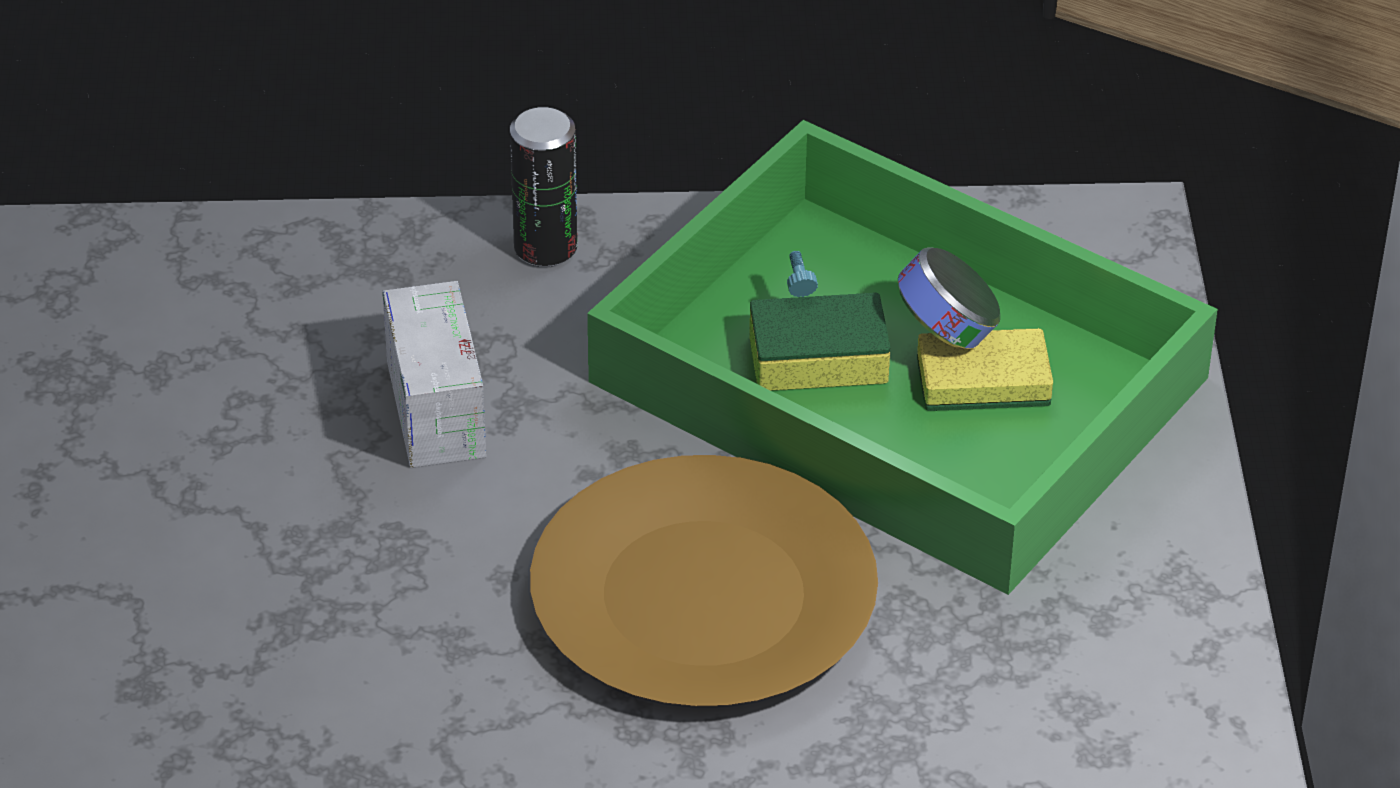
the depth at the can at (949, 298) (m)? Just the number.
2.99

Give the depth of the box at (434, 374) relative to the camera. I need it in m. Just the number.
2.95

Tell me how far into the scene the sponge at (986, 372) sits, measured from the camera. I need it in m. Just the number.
3.03

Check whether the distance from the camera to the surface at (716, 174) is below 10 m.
Yes.

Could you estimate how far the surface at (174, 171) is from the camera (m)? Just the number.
4.36

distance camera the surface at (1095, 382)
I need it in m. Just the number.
3.06

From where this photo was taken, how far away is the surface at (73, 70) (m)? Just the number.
4.49

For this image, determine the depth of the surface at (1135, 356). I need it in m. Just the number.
3.08

